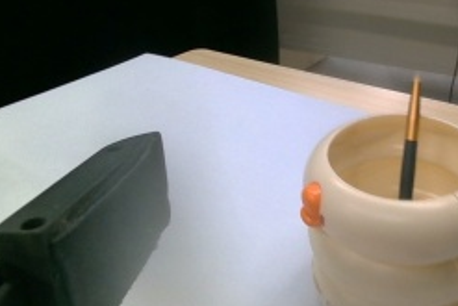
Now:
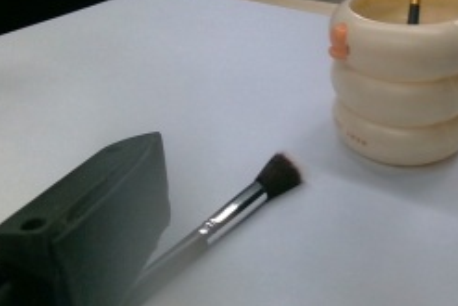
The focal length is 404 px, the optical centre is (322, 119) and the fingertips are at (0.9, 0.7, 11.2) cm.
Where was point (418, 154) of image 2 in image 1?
out of view
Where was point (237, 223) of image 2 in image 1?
out of view
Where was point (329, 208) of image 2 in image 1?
out of view
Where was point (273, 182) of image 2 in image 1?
out of view
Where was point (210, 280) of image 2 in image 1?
out of view
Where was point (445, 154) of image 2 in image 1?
out of view
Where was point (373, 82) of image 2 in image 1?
[355, 255]
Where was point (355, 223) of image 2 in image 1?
out of view
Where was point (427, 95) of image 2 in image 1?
[423, 280]
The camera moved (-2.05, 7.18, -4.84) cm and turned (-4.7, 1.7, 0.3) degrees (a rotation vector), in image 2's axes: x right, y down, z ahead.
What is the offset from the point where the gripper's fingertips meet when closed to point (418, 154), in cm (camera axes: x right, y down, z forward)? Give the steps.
Same point in image 1: out of view, so can't triangulate
Depth ≈ 26.0 cm
Right of the camera = (x - centre x) · depth / focal length = (418 - 322) · 26.0 / 404 = 6.2 cm
Down from the camera = (y - centre y) · depth / focal length = (154 - 119) · 26.0 / 404 = 2.3 cm
From the fingertips = (right, down, depth) - fingertips = (6.2, 2.3, 26.0) - (0.9, 0.7, 11.2) = (5.3, 1.6, 14.8) cm
Would the fingertips close on that exact spot? no
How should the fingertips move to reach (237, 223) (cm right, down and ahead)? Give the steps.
Same point in image 1: out of view, so can't triangulate
Depth ≈ 23.9 cm
Right of the camera = (x - centre x) · depth / focal length = (237 - 322) · 23.9 / 404 = -5.0 cm
Down from the camera = (y - centre y) · depth / focal length = (223 - 119) · 23.9 / 404 = 6.2 cm
From the fingertips = (right, down, depth) - fingertips = (-5.0, 6.2, 23.9) - (0.9, 0.7, 11.2) = (-5.9, 5.5, 12.7) cm
Would the fingertips close on that exact spot? no
